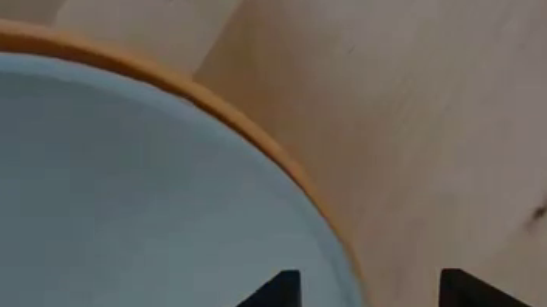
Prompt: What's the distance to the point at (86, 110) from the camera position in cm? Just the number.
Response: 15.3

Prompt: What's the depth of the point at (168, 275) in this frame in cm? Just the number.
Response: 17.6

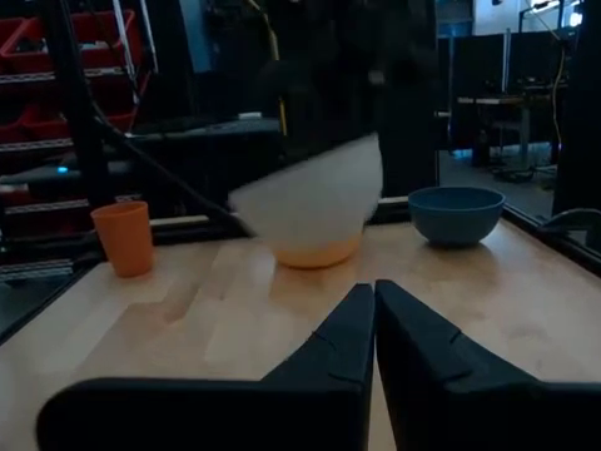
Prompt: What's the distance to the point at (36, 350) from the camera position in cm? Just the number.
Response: 47.9

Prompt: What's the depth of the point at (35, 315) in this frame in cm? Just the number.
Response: 56.4

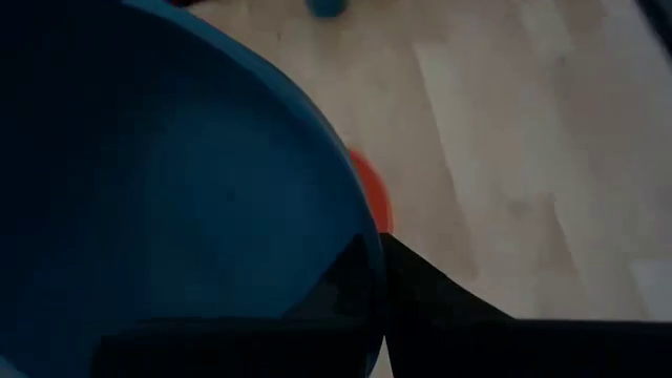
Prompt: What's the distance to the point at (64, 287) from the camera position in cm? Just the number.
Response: 13.2

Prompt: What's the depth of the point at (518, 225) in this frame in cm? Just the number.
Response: 33.0

